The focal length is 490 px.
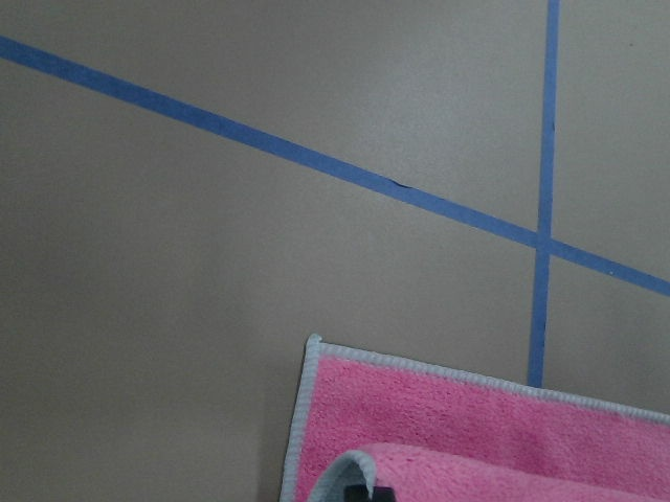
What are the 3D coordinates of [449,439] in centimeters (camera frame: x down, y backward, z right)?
(9.0, -23.5, 5.5)

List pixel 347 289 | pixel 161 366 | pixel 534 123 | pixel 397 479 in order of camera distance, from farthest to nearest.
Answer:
pixel 534 123
pixel 347 289
pixel 161 366
pixel 397 479

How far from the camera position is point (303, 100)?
0.848 feet

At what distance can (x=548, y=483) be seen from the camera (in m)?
0.22

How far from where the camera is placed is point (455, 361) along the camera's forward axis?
0.25m

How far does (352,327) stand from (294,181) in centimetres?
7.9

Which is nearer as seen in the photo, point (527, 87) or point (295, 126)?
point (295, 126)

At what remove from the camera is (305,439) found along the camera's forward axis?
0.698 feet

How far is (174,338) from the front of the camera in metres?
0.21

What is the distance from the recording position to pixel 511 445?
24.5 cm

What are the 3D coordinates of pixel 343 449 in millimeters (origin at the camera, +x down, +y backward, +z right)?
(87, -217, 4)

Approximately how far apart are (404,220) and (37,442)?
0.630ft

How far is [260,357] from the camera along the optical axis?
21.9 cm

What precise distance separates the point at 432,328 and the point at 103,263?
15.9 centimetres

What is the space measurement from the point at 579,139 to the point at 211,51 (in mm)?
238

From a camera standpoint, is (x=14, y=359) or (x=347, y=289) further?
(x=347, y=289)

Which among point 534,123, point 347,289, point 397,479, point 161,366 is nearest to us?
point 397,479

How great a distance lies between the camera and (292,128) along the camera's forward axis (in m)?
0.25

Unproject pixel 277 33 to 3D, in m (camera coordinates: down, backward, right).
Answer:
(-0.119, -0.263, -0.031)

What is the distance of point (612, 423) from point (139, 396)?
0.25m

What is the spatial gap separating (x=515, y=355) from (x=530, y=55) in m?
0.20

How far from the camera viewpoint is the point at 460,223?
0.895 ft

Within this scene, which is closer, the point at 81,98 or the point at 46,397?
the point at 46,397
